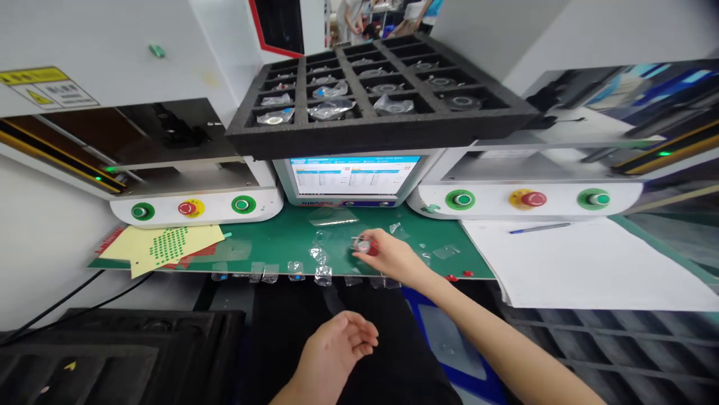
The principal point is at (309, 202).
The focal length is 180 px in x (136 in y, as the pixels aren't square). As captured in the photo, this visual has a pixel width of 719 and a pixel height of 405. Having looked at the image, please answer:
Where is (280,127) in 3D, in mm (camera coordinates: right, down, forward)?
(-31, -107, 192)

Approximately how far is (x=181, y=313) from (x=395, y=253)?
43.4 cm

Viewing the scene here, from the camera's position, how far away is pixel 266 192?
425mm

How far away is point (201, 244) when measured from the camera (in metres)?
0.43

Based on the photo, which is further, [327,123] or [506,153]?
[506,153]

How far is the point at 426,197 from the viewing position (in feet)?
1.30

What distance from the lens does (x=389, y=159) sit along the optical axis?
303 mm

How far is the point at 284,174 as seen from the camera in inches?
13.98

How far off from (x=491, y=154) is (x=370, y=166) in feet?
1.04

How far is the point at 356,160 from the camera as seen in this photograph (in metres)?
0.31

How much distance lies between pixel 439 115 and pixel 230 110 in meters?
0.25

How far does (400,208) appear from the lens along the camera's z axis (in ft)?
1.51

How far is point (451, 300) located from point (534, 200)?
341mm

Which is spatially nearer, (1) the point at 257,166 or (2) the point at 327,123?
(2) the point at 327,123

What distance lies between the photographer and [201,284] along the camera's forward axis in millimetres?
802

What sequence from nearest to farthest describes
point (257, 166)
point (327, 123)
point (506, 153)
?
point (327, 123), point (257, 166), point (506, 153)

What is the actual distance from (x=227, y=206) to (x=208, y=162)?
0.16 m

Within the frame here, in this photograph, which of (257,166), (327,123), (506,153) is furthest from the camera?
(506,153)

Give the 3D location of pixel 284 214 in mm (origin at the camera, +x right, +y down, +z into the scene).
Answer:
(-65, 41, 475)

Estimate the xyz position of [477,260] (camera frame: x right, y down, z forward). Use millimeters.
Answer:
(334, 151, 359)

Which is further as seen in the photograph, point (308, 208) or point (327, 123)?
point (308, 208)

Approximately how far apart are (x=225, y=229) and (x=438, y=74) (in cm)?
54.5

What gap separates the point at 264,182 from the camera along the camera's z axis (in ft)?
1.30
